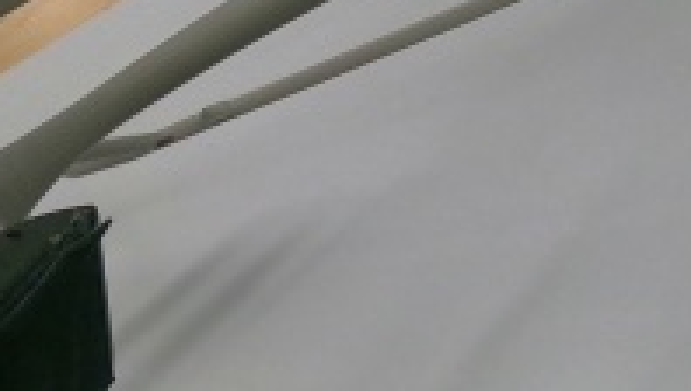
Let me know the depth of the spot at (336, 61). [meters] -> Roughly 0.403 meters from the viewpoint.
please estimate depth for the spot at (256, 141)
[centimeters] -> Maybe 36.9 centimeters.
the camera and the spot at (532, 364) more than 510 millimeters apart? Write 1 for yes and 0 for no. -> 0
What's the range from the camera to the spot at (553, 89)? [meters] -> The camera is 0.368 meters from the spot at (553, 89).
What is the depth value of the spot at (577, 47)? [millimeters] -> The depth is 388 millimeters.
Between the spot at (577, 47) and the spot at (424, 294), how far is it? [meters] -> 0.171 meters or so.
